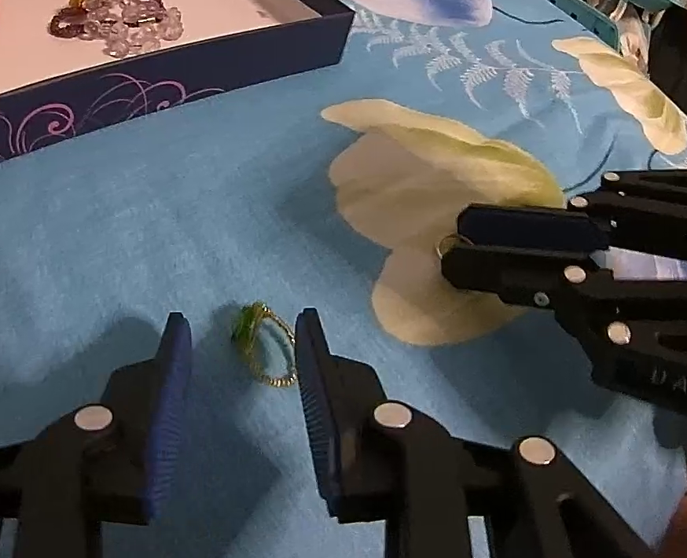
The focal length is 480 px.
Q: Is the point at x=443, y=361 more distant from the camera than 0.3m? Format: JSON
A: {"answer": false}
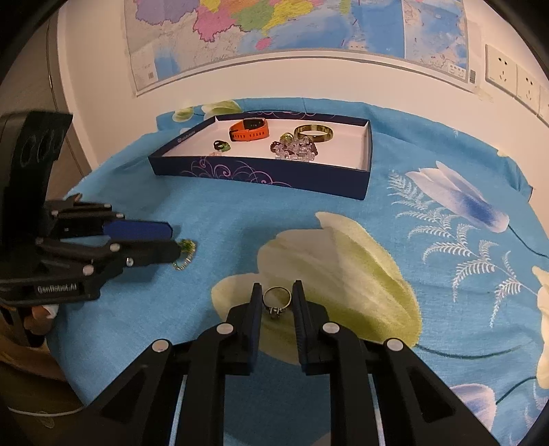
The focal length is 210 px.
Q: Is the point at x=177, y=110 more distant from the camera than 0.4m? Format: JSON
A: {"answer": true}
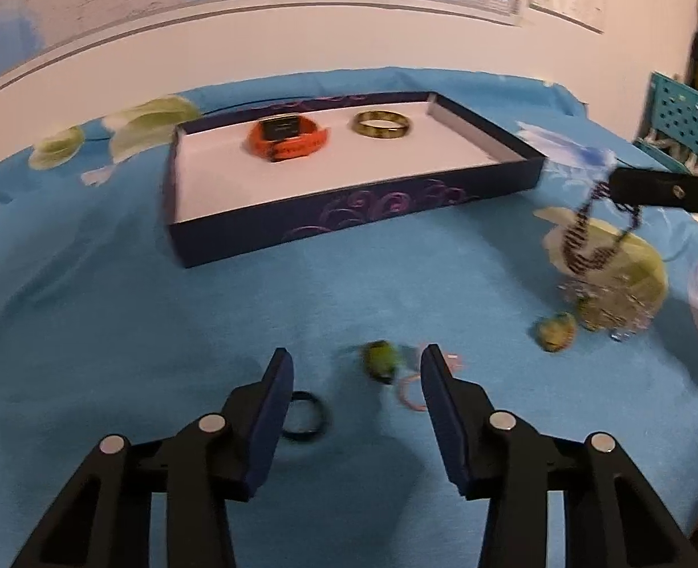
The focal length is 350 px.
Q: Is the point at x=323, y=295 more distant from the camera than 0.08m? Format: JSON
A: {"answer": true}
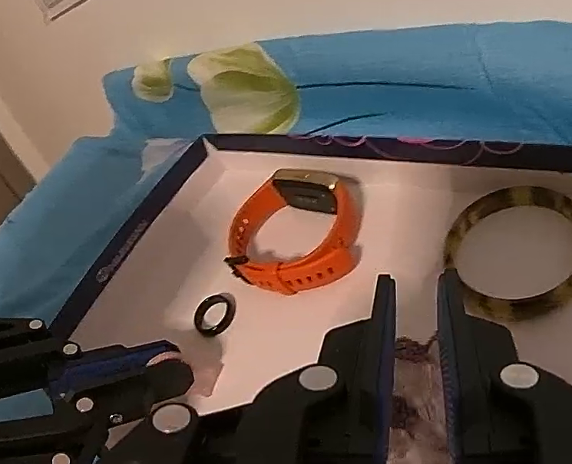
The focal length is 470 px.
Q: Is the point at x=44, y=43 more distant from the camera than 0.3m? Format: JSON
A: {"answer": true}
